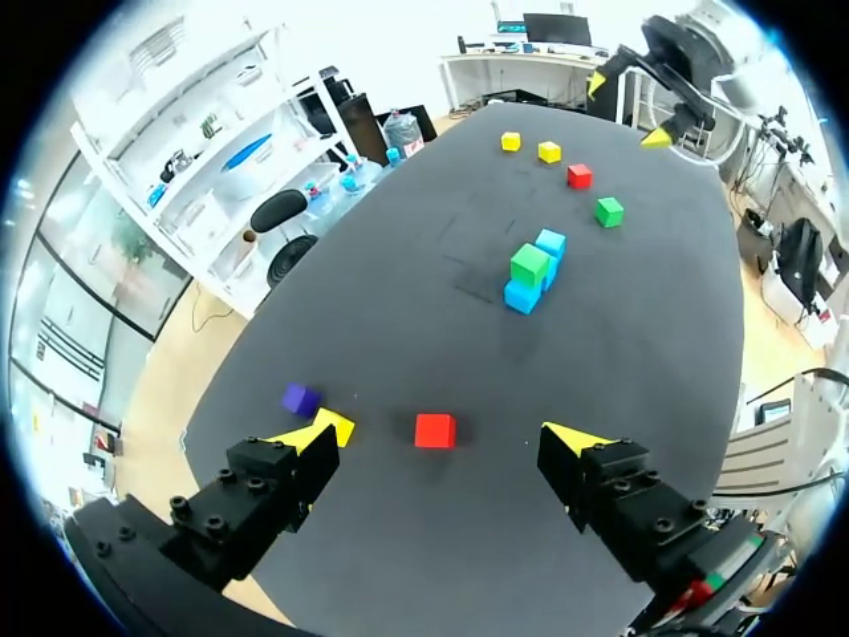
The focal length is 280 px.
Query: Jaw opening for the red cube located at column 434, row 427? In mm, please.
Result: about 35 mm
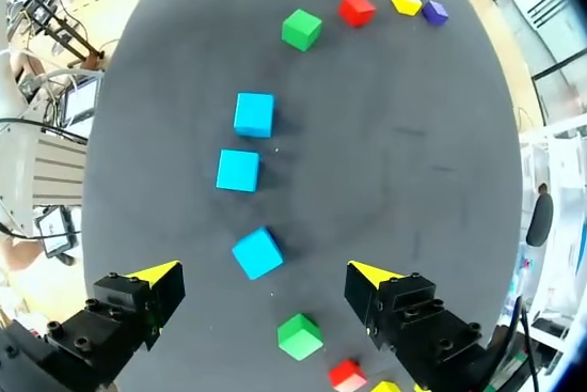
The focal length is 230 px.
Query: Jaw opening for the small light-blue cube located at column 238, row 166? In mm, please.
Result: about 31 mm
